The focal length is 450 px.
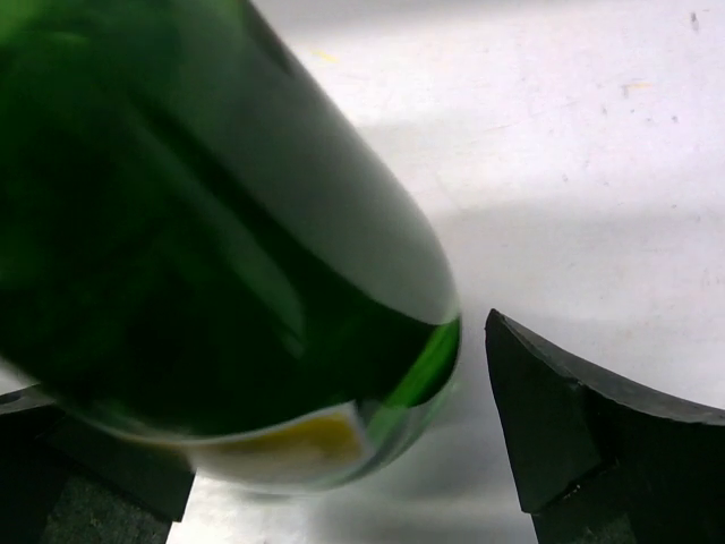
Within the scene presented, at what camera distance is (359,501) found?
0.500 ft

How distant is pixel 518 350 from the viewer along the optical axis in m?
0.115

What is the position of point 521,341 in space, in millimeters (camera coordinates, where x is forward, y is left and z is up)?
(114, -38, -19)

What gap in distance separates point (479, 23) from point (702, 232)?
139 millimetres

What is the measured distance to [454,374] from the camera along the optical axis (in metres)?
0.163

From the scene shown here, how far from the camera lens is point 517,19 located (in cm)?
21.5

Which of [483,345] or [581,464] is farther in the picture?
[483,345]

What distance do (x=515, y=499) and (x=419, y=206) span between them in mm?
114

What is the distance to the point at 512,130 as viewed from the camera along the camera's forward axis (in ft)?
0.638

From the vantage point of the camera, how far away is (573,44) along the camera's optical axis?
206mm

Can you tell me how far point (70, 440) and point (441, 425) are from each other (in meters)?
0.116

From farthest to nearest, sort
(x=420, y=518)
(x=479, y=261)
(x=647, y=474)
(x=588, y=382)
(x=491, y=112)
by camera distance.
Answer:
(x=491, y=112), (x=479, y=261), (x=420, y=518), (x=588, y=382), (x=647, y=474)

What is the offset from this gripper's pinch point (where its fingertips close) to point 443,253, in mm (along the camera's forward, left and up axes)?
(30, -34, 25)

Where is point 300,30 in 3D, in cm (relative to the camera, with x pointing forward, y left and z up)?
(23.0, 3.7, 12.5)

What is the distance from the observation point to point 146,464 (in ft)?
0.317

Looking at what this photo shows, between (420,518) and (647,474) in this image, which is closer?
(647,474)

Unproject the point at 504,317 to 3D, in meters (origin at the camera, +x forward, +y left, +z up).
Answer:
(0.135, -0.040, -0.015)

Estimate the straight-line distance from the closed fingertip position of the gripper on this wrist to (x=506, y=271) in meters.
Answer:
0.065

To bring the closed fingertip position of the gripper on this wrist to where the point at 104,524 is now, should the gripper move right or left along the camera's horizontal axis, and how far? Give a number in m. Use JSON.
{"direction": "left", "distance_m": 0.045}

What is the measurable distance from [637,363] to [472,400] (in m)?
0.060

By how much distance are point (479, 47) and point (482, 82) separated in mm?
21

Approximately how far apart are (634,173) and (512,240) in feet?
0.192

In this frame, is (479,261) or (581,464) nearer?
(581,464)

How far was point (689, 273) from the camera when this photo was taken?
16.5cm

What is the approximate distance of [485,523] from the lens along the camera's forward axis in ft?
0.478

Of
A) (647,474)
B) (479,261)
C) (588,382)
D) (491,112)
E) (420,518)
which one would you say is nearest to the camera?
(647,474)

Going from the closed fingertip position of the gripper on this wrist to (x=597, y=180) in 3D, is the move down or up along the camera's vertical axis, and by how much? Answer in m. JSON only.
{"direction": "up", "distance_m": 0.055}
